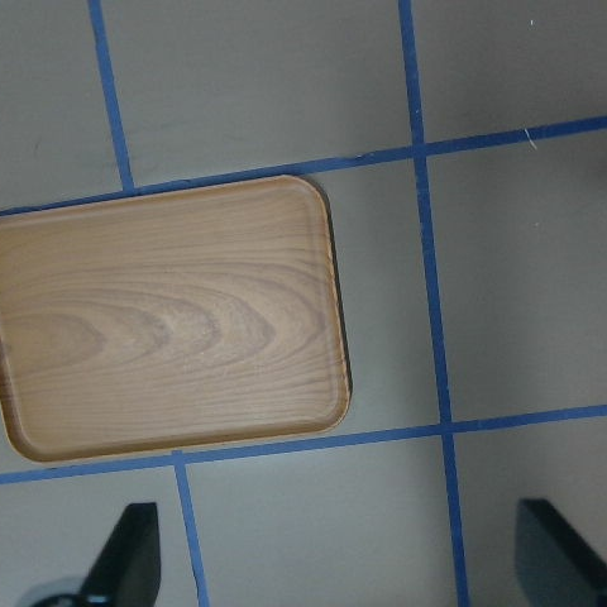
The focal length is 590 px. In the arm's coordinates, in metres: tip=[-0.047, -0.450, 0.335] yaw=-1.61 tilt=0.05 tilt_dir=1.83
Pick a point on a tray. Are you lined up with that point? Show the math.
Tray: pixel (165, 321)
Going straight down, the gripper lands at: (325, 321)
Offset right in the picture: about -0.139 m
Offset up in the picture: about 0.002 m
Picture right, in the arm's axes = (cos(yaw), sin(yaw)) = (cos(-1.61), sin(-1.61)) = (-0.039, -0.999)
Picture up, in the arm's axes = (-sin(yaw), cos(yaw)) = (0.999, -0.039)
Move = offset right * picture right + offset up * picture up = -0.139 * (-0.039, -0.999) + 0.002 * (0.999, -0.039) = (0.007, 0.139) m
New position = tip + move = (-0.047, -0.450) + (0.007, 0.139) = (-0.040, -0.311) m
Length of the move = sqrt(0.007^2 + 0.139^2) = 0.139 m
Lined up (within 0.02 m)? 0.139 >= 0.02, so no
